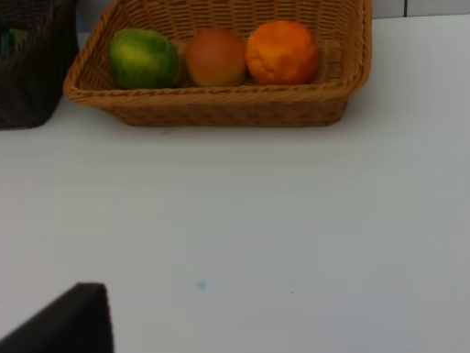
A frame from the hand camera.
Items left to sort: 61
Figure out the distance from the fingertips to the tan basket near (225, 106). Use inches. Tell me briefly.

My estimate: 16.3 in.

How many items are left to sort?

There are 61 items left to sort.

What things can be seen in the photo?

A brown basket of fruit-like items, a dark container and a white surface

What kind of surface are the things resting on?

They are resting on a plain white surface.

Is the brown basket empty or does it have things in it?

It has things in it

